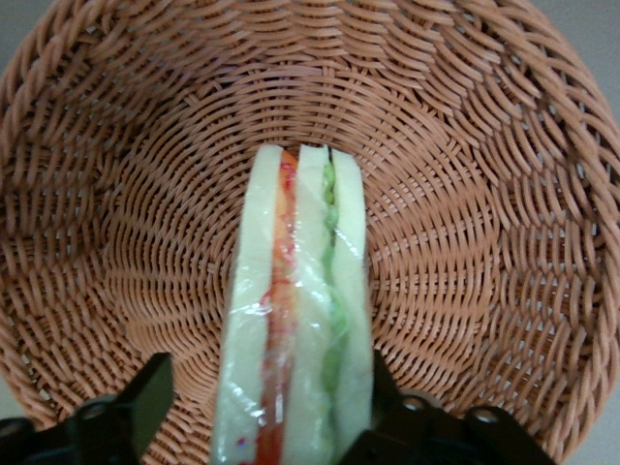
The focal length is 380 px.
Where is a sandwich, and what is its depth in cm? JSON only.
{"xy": [295, 385], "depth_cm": 11.9}
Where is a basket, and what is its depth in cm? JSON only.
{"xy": [140, 106], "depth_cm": 18.8}
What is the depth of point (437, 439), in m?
0.101
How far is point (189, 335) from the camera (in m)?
0.214
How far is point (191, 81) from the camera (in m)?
0.186
